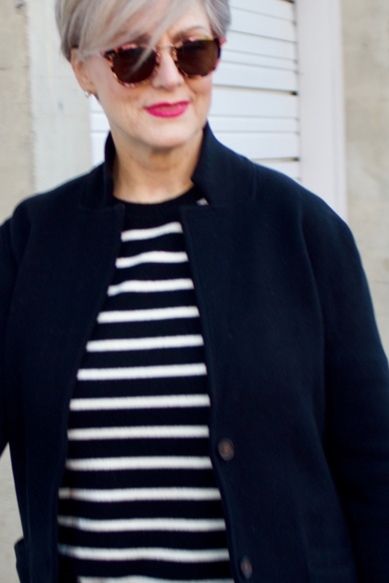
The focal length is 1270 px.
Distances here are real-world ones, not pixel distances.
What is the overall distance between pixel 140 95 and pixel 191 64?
0.31 feet

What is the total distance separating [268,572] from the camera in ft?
6.08

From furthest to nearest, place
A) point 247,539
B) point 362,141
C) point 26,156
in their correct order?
point 362,141 > point 26,156 > point 247,539

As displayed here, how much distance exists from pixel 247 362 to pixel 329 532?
0.29 m

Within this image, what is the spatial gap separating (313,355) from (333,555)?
30cm

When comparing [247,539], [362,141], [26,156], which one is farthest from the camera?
[362,141]

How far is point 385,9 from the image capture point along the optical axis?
591 centimetres

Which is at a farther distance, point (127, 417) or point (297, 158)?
point (297, 158)

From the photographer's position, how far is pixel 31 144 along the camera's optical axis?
3025mm

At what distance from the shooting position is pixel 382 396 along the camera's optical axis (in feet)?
6.38

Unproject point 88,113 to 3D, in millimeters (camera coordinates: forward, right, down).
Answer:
(3265, -275, -459)

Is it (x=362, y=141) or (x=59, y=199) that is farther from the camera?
(x=362, y=141)

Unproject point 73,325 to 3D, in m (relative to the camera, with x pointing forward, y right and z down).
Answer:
(1.98, -0.19, 0.05)

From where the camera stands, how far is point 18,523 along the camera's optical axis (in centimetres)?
311

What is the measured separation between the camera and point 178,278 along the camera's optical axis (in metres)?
1.97

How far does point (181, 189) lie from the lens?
6.81ft

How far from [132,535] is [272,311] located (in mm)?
402

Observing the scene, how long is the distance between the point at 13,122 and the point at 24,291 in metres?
1.06

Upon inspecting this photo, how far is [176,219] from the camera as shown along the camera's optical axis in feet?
6.66

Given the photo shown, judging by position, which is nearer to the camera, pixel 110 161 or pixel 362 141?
pixel 110 161

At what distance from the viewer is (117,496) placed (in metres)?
1.94

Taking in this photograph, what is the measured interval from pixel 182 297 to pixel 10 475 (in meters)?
1.34

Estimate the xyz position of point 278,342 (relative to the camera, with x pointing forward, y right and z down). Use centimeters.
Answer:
(190, 12, 8)
